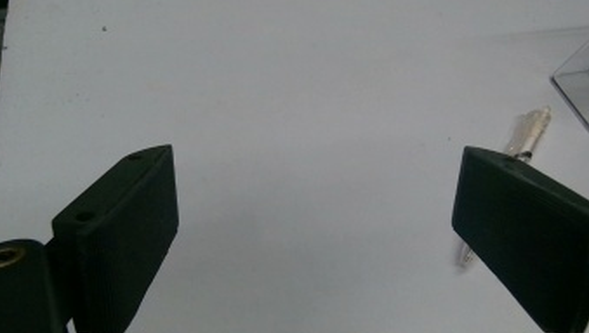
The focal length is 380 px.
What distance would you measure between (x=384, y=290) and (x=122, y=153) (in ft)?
0.524

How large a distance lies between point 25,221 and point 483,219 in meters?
0.200

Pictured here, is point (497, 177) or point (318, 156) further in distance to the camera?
point (318, 156)

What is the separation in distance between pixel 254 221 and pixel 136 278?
12.3 cm

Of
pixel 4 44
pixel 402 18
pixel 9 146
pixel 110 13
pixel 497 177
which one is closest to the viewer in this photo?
pixel 497 177

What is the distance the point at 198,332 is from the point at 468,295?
140mm

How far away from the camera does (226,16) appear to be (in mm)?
274

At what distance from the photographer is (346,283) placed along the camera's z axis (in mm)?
195

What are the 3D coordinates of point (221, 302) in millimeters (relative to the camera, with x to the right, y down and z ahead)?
(-35, 65, 180)

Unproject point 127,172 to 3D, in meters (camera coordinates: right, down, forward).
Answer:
(-0.039, 0.001, 0.087)

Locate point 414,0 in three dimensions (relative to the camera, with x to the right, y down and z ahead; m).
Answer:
(0.102, -0.141, 0.320)

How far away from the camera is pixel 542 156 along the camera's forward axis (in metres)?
0.258

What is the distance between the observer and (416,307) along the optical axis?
0.194m

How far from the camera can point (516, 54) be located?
307 mm

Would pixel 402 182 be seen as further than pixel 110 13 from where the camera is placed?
No

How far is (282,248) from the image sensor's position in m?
0.198

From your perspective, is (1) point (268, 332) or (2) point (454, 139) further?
(2) point (454, 139)

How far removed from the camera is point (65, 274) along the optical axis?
0.068m

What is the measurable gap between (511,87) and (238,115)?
209mm

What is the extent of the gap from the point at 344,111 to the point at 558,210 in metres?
0.181

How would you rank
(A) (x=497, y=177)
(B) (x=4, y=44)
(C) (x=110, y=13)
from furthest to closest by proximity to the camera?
(C) (x=110, y=13), (B) (x=4, y=44), (A) (x=497, y=177)

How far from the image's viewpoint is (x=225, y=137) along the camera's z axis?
0.224 metres

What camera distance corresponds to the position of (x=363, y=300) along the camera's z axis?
19.2 centimetres
